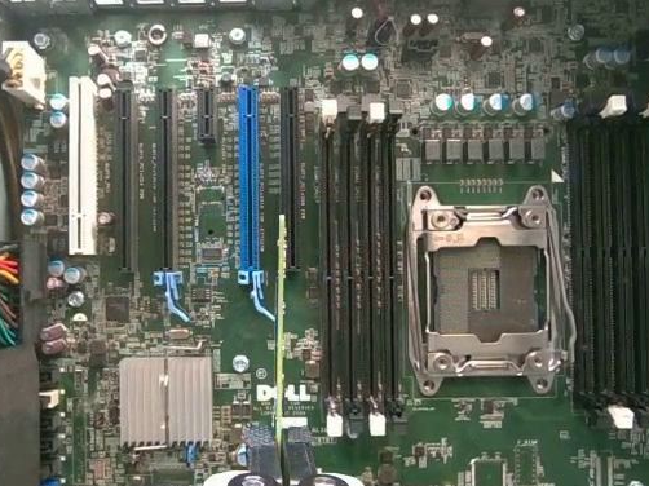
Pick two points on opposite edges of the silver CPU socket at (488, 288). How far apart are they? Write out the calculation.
Physical size: about 8.5 cm
Edges: (488, 205), (490, 377)
Size in the image = sqrt((490 - 488)^2 + (377 - 205)^2) = 172 px
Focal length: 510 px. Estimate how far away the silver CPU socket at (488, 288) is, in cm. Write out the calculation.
Depth = focal length * physical size / size in the image = 510 * 8.5 / 172 = 25.2 cm
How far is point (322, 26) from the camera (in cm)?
25.8
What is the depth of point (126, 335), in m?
0.256
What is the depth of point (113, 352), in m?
0.256
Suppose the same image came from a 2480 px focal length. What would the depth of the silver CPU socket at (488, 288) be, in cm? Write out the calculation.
Depth = focal length * physical size / size in the image = 2480 * 8.5 / 172 = 122.6 cm
